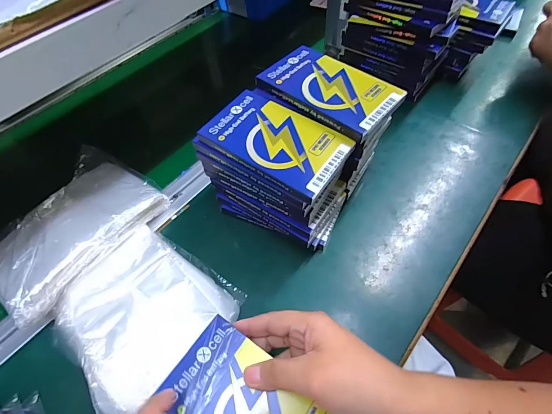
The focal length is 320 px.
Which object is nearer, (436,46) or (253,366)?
(253,366)

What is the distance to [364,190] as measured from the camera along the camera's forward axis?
0.408 m

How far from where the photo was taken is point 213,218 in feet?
1.305

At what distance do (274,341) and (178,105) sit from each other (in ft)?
2.156

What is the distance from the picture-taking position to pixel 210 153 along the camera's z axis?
1.052ft

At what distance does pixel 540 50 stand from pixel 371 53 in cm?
22.3

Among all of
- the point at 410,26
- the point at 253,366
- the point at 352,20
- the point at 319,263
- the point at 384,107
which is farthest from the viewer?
the point at 352,20

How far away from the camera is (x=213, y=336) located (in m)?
0.268

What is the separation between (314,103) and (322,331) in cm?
20.8

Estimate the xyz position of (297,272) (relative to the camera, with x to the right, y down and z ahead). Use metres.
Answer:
(0.024, 0.072, 0.349)

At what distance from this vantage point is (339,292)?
0.341 metres

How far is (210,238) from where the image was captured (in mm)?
381

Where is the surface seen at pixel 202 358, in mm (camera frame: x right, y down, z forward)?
(-59, 123, 258)

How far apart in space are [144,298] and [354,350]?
0.210 m

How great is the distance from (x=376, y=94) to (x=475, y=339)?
1.050 m

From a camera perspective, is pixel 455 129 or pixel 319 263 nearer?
pixel 319 263

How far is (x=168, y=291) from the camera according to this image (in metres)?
0.327

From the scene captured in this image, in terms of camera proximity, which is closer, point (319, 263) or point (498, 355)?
point (319, 263)

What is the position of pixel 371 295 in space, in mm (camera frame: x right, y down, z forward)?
(100, 93, 335)

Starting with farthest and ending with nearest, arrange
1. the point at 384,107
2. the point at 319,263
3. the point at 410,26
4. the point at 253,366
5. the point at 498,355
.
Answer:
the point at 498,355 → the point at 410,26 → the point at 319,263 → the point at 384,107 → the point at 253,366

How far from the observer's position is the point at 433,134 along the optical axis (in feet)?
1.465

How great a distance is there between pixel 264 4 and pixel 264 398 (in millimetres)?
690

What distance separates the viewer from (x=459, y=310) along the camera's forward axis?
105.5 centimetres
